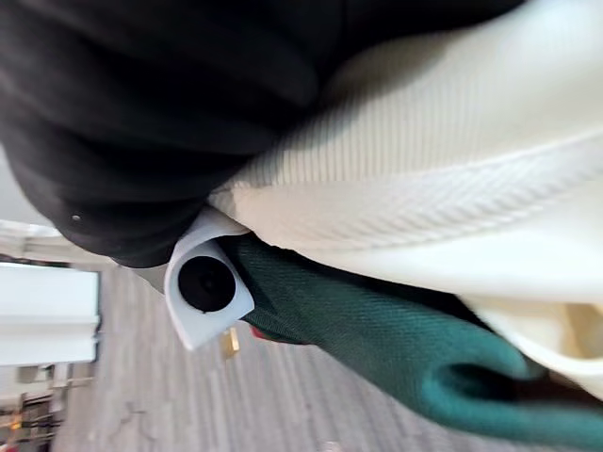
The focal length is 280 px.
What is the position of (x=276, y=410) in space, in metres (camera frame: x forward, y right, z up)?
(0.980, -0.063, -0.597)

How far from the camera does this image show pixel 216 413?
1.306 metres

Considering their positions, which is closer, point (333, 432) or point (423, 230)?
point (423, 230)

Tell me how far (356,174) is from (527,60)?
0.034 meters

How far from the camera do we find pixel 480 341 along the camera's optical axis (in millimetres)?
66

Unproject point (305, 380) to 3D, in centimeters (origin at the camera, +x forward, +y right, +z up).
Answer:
(89.2, 3.4, -45.2)

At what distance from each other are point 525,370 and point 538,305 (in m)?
0.017

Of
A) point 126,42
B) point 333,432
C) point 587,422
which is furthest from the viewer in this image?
point 333,432

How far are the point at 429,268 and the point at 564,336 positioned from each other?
34mm

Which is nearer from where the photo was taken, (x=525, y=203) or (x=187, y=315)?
(x=525, y=203)

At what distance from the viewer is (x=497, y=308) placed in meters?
0.064

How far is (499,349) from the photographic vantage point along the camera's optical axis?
0.214 feet

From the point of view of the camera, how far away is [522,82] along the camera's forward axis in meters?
0.048

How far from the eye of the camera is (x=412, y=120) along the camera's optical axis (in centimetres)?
5.2

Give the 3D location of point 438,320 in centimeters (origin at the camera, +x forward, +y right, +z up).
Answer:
(6.7, 3.4, -2.0)

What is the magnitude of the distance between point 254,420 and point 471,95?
1.254m

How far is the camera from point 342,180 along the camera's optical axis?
0.189 ft

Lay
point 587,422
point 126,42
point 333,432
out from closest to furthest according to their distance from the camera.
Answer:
1. point 126,42
2. point 587,422
3. point 333,432

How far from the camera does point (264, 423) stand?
1.022m

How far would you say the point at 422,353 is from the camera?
68 mm

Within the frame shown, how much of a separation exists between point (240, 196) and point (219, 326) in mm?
37

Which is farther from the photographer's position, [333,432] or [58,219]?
[333,432]

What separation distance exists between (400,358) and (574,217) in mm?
46
